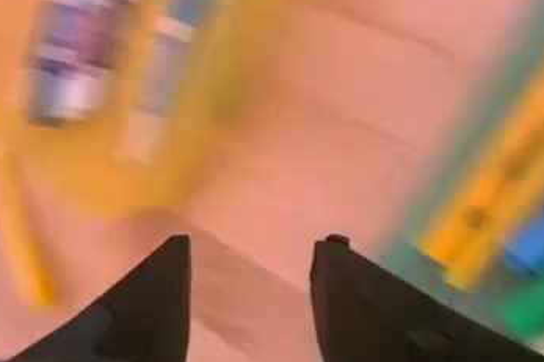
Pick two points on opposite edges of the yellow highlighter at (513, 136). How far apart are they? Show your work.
True size ≈ 1.6 cm
Endpoints: (501, 128), (533, 150)
Size in the image = √((533 - 501)² + (150 - 128)²) = 39 px
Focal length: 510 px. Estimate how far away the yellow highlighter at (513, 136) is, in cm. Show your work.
Depth = focal length · true size / size in the image = 510 · 1.6 / 39 = 20.9 cm
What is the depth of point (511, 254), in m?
0.213
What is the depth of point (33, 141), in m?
0.376
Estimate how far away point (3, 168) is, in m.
0.384
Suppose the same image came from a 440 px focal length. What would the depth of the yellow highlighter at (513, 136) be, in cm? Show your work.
Depth = focal length · true size / size in the image = 440 · 1.6 / 39 = 18.1 cm
